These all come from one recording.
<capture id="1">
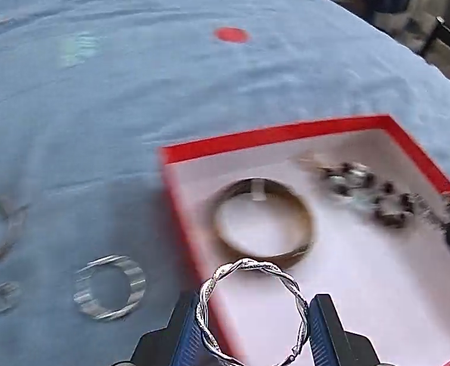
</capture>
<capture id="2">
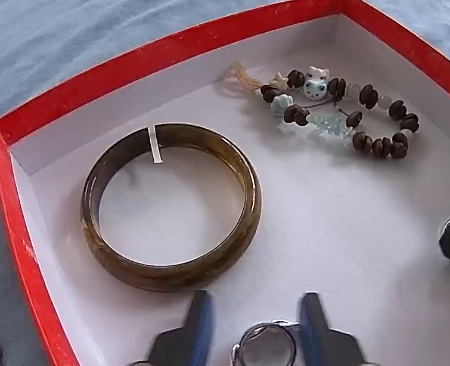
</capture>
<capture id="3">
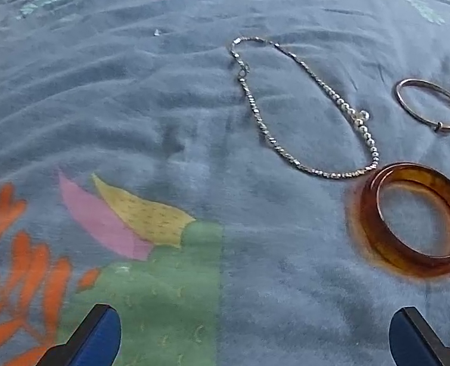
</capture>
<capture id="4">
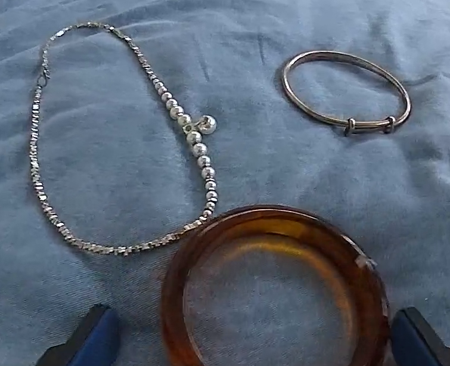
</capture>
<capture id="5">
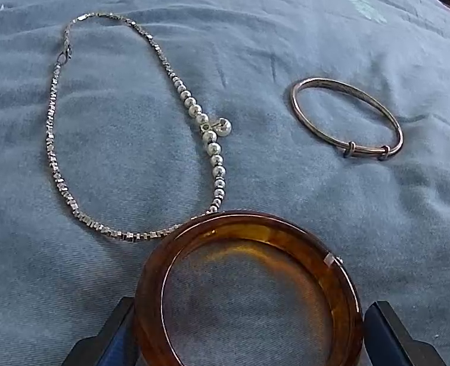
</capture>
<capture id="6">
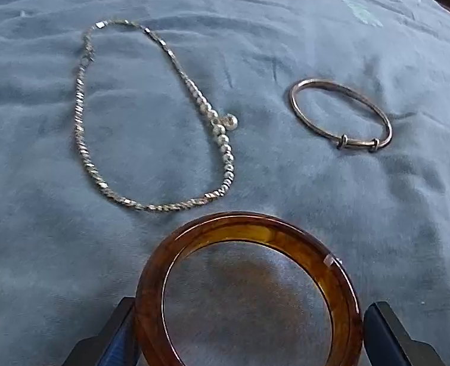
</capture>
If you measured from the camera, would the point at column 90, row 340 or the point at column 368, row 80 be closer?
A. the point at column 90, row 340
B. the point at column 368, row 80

A. the point at column 90, row 340

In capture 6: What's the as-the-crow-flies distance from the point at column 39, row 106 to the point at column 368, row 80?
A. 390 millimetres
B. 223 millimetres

B. 223 millimetres

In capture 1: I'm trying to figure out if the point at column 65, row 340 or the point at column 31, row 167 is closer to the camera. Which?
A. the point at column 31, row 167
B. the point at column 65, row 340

B. the point at column 65, row 340

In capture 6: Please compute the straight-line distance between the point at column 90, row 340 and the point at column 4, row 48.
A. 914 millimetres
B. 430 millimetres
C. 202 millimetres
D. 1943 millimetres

C. 202 millimetres

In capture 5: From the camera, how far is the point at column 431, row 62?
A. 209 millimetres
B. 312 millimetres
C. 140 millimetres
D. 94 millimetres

B. 312 millimetres

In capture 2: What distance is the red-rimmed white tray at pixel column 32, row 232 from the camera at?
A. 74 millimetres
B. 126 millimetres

B. 126 millimetres

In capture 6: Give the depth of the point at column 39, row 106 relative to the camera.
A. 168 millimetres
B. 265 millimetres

A. 168 millimetres

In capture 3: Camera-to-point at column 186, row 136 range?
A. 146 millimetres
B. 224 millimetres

B. 224 millimetres

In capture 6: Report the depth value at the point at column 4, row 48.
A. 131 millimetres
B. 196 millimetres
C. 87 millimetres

B. 196 millimetres

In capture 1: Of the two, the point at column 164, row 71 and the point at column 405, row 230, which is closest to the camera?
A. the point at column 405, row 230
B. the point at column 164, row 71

A. the point at column 405, row 230

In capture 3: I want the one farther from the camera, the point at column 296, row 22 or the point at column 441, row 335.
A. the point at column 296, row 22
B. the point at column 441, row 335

A. the point at column 296, row 22

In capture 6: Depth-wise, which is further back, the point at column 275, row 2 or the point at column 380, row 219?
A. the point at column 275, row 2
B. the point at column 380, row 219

A. the point at column 275, row 2

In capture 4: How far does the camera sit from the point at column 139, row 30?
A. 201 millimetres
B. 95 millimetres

A. 201 millimetres

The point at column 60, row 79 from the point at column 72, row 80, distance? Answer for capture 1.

14 millimetres

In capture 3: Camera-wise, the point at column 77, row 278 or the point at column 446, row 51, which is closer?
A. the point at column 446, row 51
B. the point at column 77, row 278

B. the point at column 77, row 278

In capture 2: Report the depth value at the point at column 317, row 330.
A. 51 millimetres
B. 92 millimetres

B. 92 millimetres

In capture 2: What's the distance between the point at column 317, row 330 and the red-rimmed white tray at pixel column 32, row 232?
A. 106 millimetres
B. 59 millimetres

A. 106 millimetres

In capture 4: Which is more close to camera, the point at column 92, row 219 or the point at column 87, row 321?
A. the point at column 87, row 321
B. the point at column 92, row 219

A. the point at column 87, row 321

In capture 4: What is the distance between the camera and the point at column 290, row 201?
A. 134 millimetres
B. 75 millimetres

A. 134 millimetres

